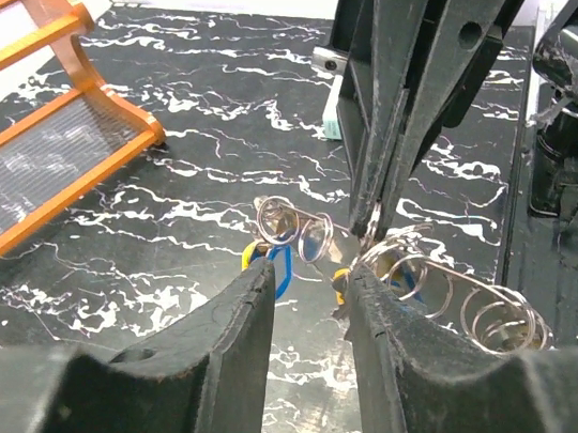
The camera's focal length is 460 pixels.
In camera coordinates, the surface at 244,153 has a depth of 0.536m.
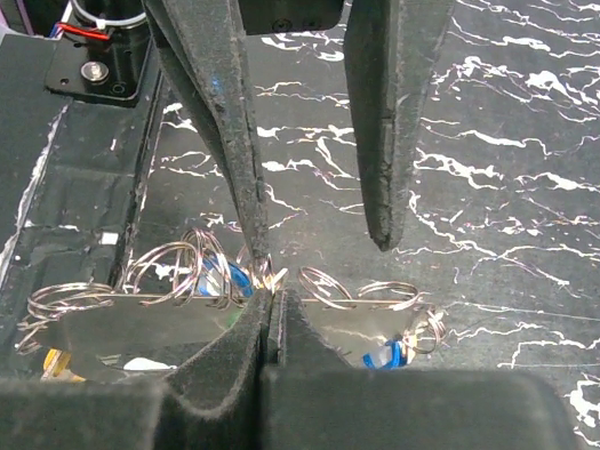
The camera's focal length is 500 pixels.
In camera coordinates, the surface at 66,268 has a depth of 0.318m.
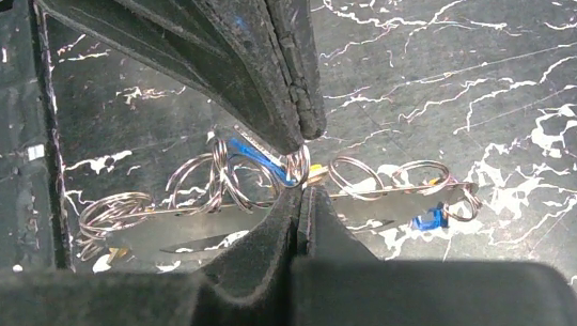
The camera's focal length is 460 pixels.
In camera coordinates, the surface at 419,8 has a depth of 0.335m.
